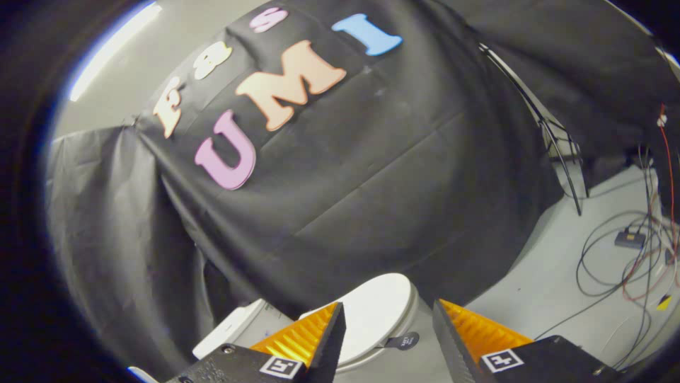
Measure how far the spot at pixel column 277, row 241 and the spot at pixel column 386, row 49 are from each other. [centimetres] 84.5
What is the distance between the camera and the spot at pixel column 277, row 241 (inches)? 30.5
